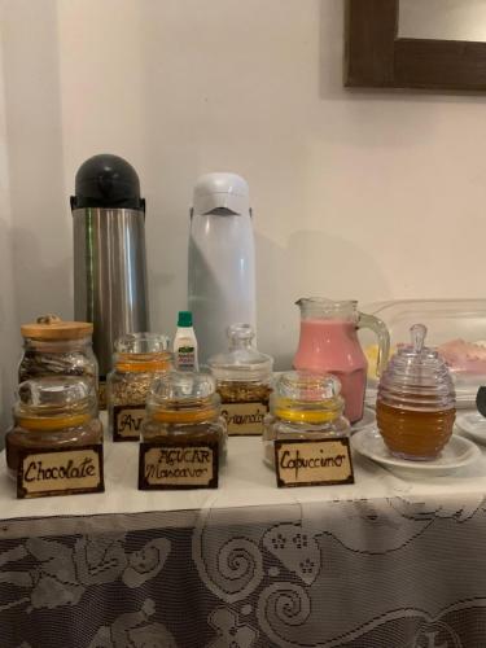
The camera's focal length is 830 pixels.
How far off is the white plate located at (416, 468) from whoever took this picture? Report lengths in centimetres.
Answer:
95.7 cm
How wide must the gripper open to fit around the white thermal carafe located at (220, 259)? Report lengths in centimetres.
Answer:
10.4 cm
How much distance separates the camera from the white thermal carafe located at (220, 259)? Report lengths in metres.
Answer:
1.323 m
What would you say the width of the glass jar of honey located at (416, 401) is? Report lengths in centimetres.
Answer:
9.2 cm
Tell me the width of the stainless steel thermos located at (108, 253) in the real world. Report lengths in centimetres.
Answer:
10.7 cm
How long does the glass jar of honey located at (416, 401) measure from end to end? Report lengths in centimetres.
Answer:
16.0 cm
